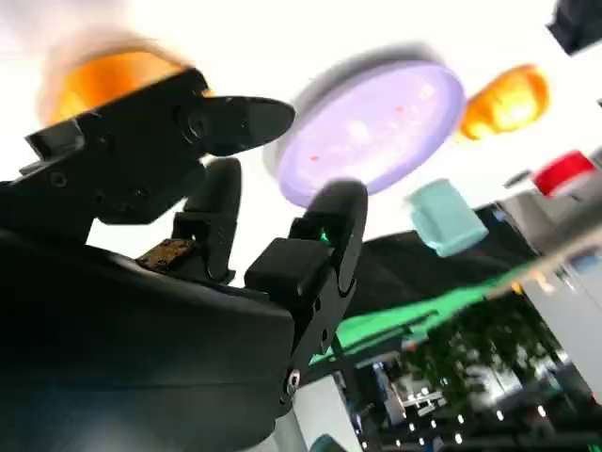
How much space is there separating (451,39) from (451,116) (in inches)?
3.35

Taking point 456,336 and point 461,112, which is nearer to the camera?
point 461,112

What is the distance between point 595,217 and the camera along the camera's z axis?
1733 mm

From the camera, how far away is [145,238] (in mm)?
371

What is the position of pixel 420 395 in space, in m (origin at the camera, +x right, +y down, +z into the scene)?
(1.417, 1.972, 4.340)

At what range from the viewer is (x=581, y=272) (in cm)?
209.3

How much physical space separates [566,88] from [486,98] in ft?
0.52

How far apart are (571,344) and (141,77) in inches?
112.56

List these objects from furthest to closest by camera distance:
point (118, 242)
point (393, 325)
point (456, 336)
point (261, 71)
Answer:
point (456, 336), point (393, 325), point (118, 242), point (261, 71)

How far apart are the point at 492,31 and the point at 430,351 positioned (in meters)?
4.01

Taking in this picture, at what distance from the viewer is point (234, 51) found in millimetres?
233

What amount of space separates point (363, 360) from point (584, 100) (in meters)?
1.07

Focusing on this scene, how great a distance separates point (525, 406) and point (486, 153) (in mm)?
4934

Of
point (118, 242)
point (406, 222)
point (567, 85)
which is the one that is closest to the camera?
point (118, 242)

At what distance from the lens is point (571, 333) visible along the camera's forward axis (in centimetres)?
227.0

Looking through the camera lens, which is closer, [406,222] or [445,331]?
[406,222]

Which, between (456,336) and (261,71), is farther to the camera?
(456,336)

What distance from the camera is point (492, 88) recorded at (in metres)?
0.38

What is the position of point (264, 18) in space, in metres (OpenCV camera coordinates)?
(-0.022, -0.129, 0.222)

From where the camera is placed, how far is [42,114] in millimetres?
219

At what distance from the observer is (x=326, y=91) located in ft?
0.97

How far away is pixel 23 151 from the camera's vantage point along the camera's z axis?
23.5 centimetres

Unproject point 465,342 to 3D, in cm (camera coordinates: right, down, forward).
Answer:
(165.6, 114.0, 370.7)
